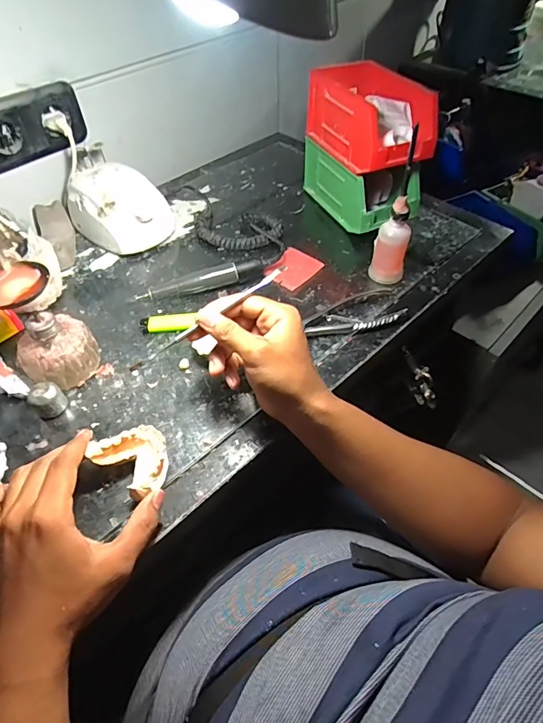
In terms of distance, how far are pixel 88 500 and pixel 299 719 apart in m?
0.237

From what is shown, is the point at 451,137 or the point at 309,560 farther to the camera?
the point at 451,137

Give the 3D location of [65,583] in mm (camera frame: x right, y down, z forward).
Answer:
(-141, 152, 296)

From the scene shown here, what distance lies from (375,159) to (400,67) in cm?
72.1

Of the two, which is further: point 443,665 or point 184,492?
point 184,492

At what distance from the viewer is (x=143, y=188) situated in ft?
1.991

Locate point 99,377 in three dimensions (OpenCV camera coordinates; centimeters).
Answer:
(-18.8, 1.8, 47.3)

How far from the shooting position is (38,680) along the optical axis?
0.278m

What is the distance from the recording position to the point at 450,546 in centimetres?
41.1

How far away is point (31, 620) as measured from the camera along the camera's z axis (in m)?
0.287

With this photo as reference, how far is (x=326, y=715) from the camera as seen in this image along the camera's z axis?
27.5cm

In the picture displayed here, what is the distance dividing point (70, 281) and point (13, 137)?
0.202 m

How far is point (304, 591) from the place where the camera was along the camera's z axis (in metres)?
0.368

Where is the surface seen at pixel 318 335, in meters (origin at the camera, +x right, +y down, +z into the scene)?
(0.055, -0.030, 0.506)

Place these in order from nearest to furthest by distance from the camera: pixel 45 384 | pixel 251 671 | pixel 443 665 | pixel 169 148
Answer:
pixel 443 665 → pixel 251 671 → pixel 45 384 → pixel 169 148

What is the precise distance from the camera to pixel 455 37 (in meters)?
0.957

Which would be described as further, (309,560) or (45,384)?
(45,384)

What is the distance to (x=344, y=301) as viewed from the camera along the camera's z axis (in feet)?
1.753

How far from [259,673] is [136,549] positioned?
12.6 cm

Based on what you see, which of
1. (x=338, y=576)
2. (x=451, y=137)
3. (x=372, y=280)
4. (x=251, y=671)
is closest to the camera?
(x=251, y=671)

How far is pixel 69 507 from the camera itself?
0.316 metres

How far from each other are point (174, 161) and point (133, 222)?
0.811 feet

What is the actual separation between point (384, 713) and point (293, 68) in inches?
38.06
